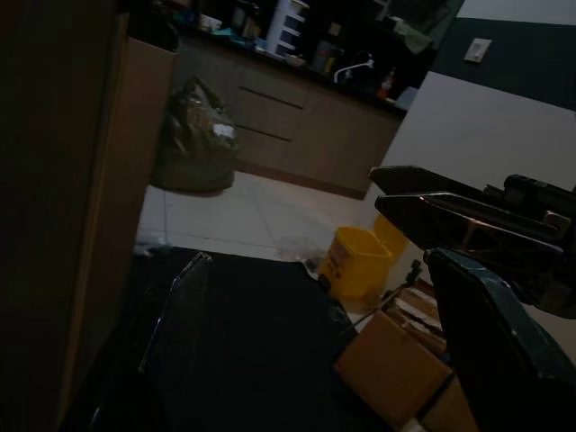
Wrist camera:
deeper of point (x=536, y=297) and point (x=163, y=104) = point (x=163, y=104)
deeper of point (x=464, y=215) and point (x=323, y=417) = point (x=323, y=417)
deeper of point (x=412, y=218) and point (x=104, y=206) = point (x=104, y=206)
